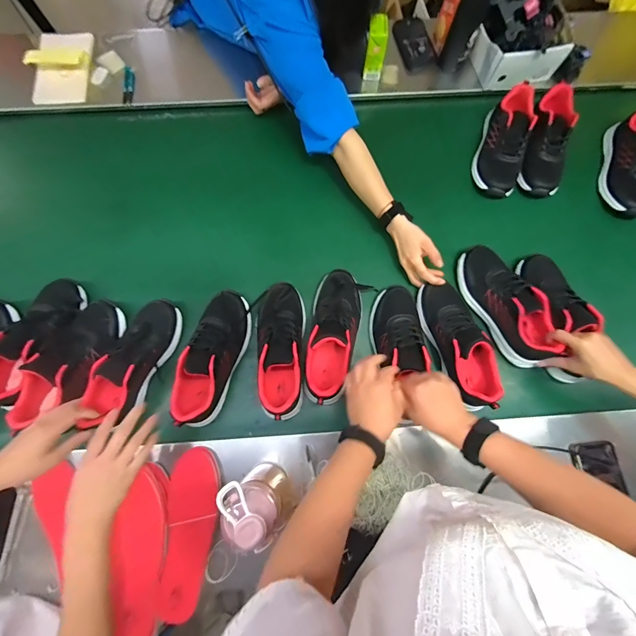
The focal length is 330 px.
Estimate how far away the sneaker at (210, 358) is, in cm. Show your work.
Opposite edges: (237, 292), (181, 426)
Actual size across the view ≈ 28.0 cm
Size in the image = √((237 - 181)² + (426 - 292)²) = 145 px
Depth = focal length × actual size / size in the image = 330 × 28.0 / 145 = 63.7 cm
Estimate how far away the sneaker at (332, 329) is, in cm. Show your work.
Opposite edges: (343, 270), (322, 405)
Actual size across the view ≈ 26.4 cm
Size in the image = √((343 - 322)² + (405 - 270)²) = 137 px
Depth = focal length × actual size / size in the image = 330 × 26.4 / 137 = 63.6 cm
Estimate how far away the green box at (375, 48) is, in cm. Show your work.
Opposite edges: (381, 13), (370, 93)
Actual size across the view ≈ 19.4 cm
Size in the image = √((381 - 370)² + (93 - 13)²) = 81 px
Depth = focal length × actual size / size in the image = 330 × 19.4 / 81 = 79.0 cm
